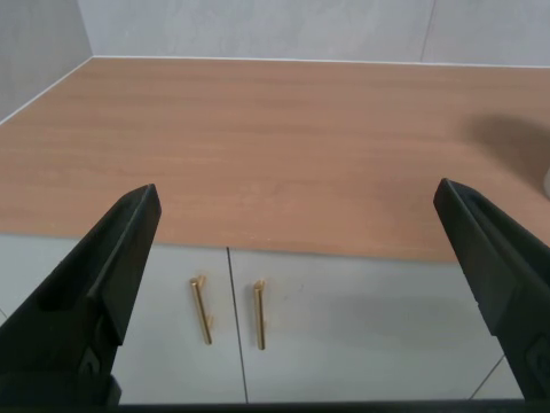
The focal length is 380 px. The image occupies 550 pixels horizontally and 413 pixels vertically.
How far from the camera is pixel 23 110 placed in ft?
2.27

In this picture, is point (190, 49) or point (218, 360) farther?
point (190, 49)

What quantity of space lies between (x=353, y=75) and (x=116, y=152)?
1.776ft

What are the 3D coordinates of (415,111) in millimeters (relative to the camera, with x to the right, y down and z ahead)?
(257, -173, 688)

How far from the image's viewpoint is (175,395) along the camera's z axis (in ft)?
2.75

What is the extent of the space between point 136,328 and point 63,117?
1.316ft

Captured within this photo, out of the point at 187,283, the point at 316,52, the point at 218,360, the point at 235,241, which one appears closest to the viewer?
the point at 235,241

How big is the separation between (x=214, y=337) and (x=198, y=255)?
0.22 m

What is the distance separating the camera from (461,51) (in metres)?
0.86

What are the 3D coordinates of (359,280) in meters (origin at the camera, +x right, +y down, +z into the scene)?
(0.105, 0.093, 0.467)

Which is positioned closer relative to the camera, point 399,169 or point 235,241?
point 235,241

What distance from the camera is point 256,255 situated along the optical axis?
0.45 m

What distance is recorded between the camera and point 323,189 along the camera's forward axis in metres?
0.49

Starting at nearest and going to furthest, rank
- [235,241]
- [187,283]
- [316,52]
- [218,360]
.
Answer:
[235,241], [187,283], [218,360], [316,52]

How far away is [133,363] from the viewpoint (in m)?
0.73

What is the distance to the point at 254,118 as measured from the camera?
661 millimetres

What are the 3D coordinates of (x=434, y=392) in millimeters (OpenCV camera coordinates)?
(294, 344, 679)

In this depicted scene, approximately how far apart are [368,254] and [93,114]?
21.89 inches

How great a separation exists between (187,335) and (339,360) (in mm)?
262

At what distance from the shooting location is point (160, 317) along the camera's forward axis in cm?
58.8

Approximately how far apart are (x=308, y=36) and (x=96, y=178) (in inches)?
23.62

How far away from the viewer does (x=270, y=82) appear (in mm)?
803

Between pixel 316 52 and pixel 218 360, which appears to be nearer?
pixel 218 360
